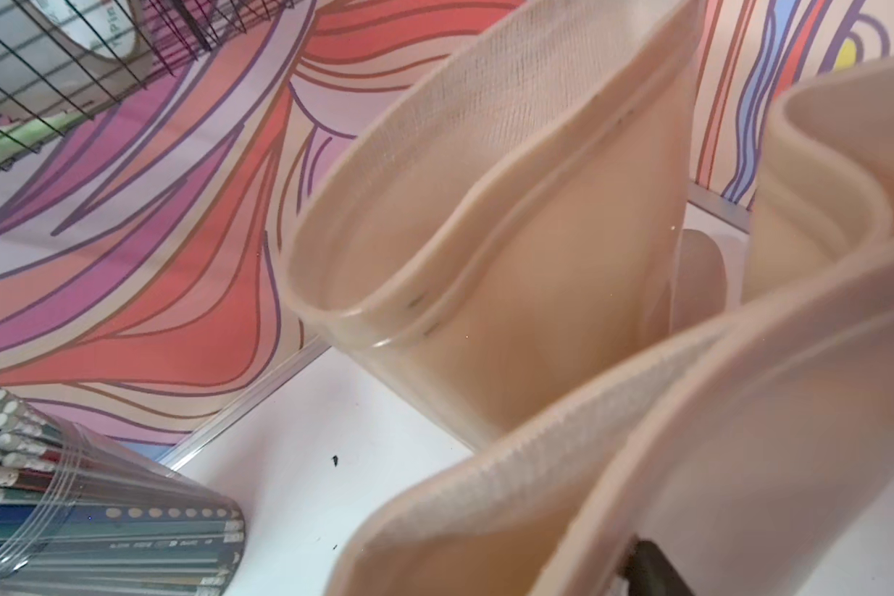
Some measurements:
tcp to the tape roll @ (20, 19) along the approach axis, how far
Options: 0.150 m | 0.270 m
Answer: 0.150 m
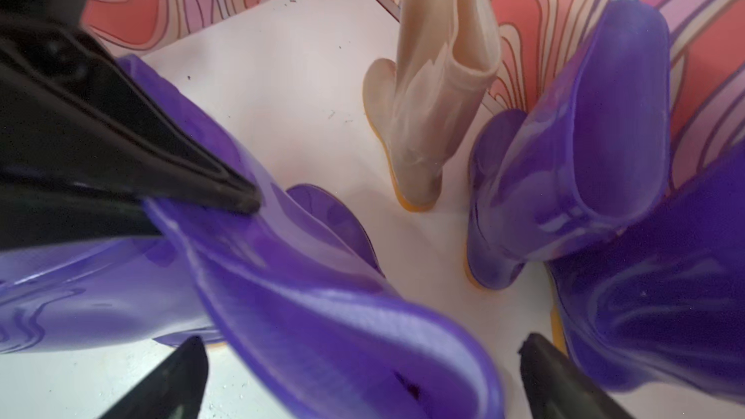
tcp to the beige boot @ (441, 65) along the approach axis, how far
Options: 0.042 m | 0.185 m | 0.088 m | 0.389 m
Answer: 0.185 m
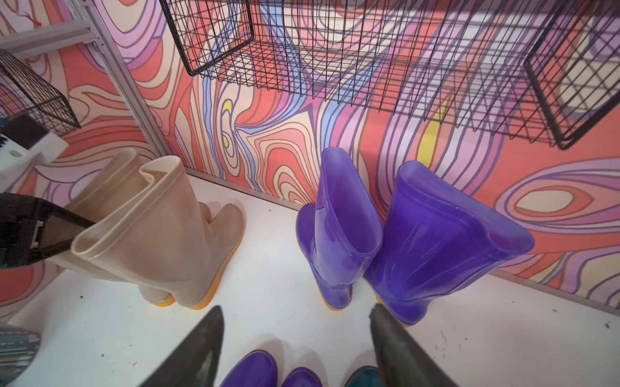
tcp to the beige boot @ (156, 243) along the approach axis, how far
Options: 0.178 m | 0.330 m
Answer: 0.178 m
